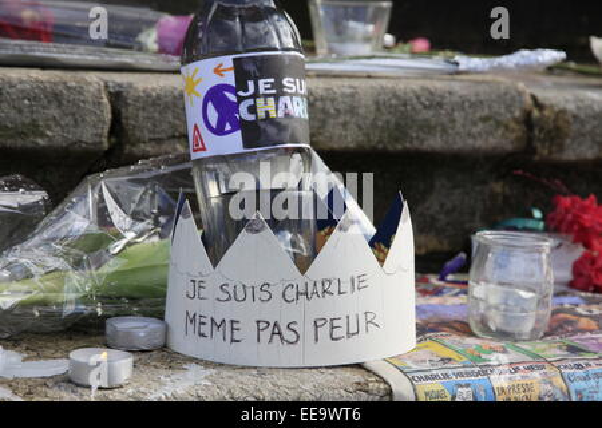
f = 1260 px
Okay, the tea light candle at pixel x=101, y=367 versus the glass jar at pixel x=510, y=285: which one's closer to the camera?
The tea light candle, it seems.
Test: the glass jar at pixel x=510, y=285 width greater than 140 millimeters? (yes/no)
no
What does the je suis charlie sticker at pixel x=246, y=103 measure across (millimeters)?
roughly 83 millimeters
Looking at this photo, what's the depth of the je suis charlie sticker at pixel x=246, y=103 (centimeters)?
Somewhere near 84.7 centimeters.
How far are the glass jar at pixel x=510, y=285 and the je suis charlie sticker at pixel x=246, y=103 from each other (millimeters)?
approx 237 millimeters
